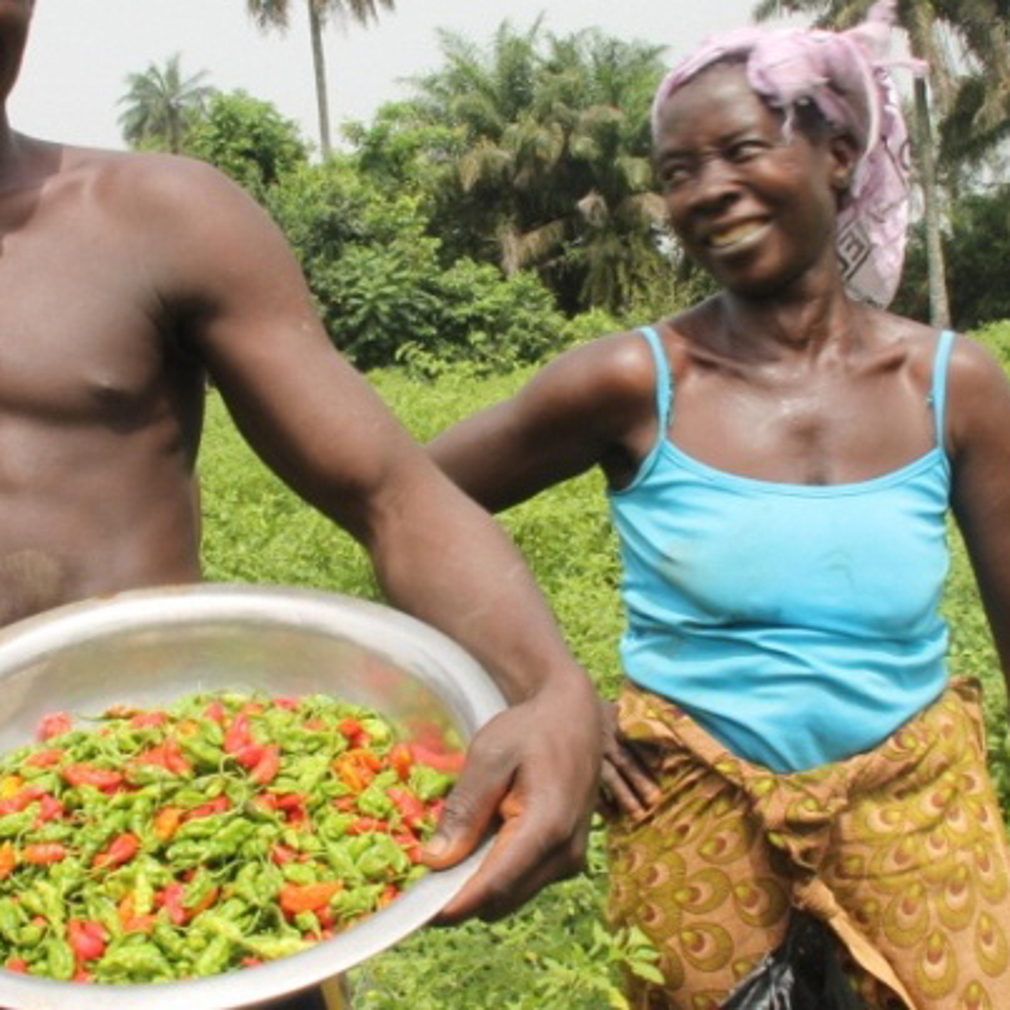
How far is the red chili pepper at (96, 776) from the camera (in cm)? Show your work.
Endpoints: (59, 775), (131, 783)
Physical size ≈ 6.0 cm
Size in pixels = sqrt((131 - 59)^2 + (783 - 775)^2) = 72 px
Focal length ≈ 1890 px
Depth = focal length * physical size / size in pixels = 1890 * 6.0 / 72 = 157.5 cm
